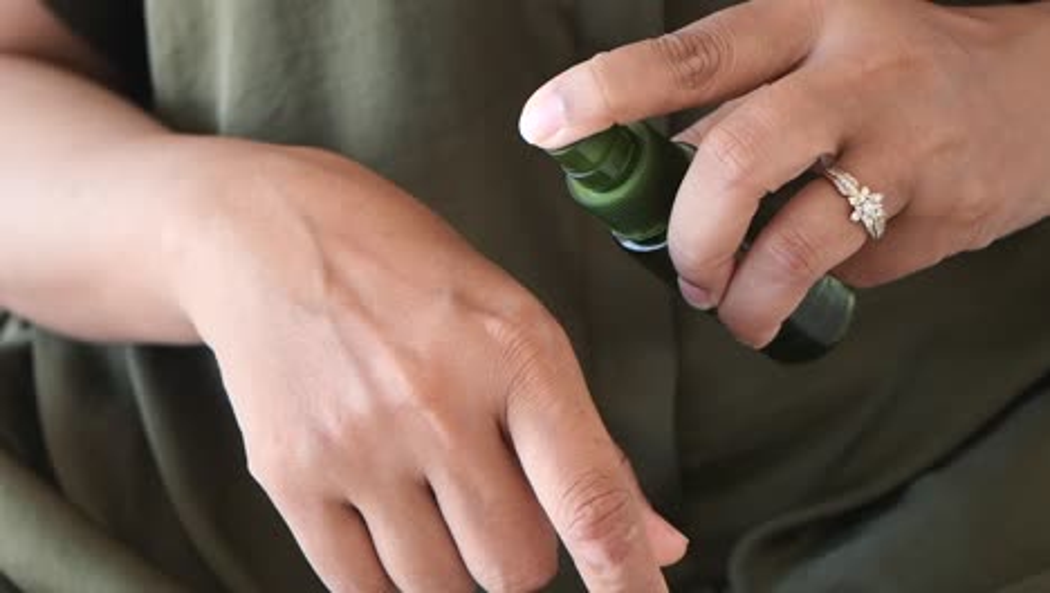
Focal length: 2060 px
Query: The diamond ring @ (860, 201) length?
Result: About 0.021 metres.
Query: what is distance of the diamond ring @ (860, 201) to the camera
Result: About 0.478 metres.
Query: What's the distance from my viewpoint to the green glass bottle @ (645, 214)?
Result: About 0.471 metres.
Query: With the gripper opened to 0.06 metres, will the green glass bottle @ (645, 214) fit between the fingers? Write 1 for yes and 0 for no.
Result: 1
